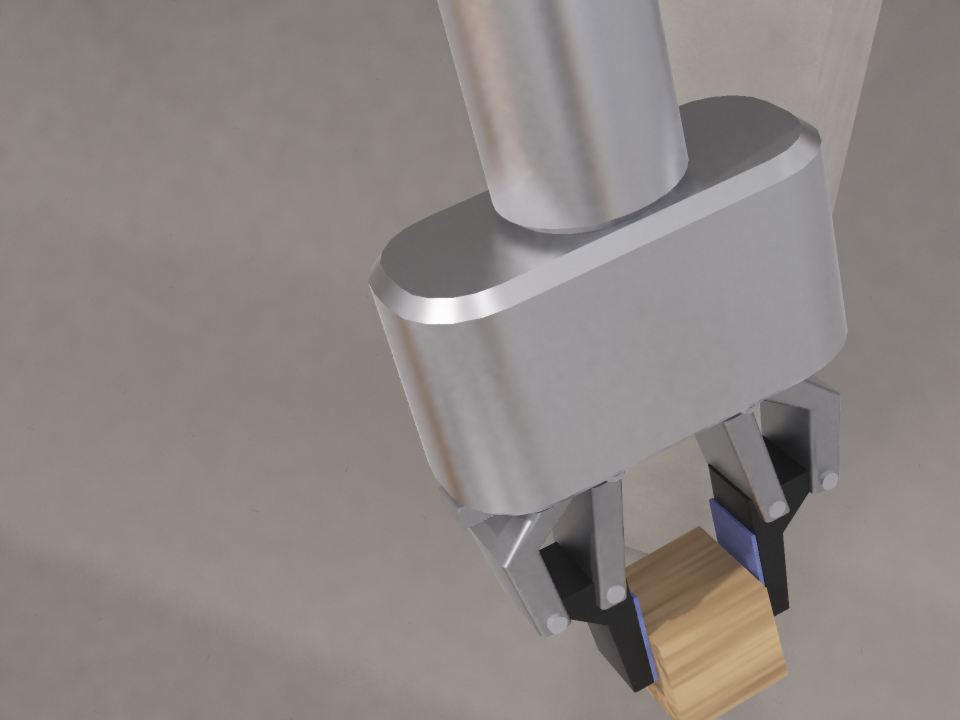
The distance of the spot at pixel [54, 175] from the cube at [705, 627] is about 197.6 centimeters.
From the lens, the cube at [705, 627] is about 35.4 centimeters away.
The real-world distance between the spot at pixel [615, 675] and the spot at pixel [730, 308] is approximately 128.2 centimeters.
